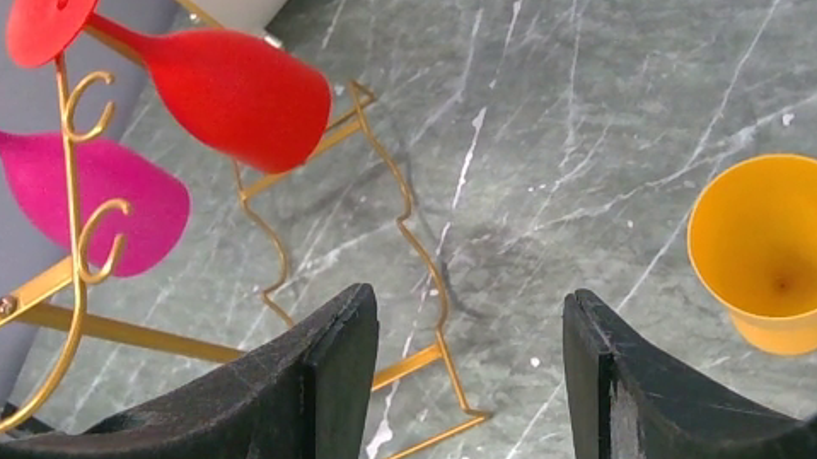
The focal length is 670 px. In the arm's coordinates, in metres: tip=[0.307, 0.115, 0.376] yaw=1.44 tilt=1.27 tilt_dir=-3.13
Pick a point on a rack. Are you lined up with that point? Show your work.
Rack: pixel (26, 306)
Spot straight below the gripper: (712, 412)
Offset right in the picture ≈ -0.228 m
Offset up in the picture ≈ 0.024 m
Picture right, in the arm's axes = (cos(yaw), sin(yaw)) = (cos(1.44), sin(1.44)) = (0.130, 0.991)
Picture up, in the arm's axes = (-sin(yaw), cos(yaw)) = (-0.991, 0.130)
Move = offset right × picture right + offset up × picture up = -0.228 × (0.130, 0.991) + 0.024 × (-0.991, 0.130) = (-0.053, -0.223) m
Target = tip + move = (0.307, 0.115) + (-0.053, -0.223) = (0.254, -0.108) m
Length of the move = √((-0.053)² + (-0.223)²) = 0.229 m
Lined up (within 0.02 m)? 0.229 ≥ 0.02, so no
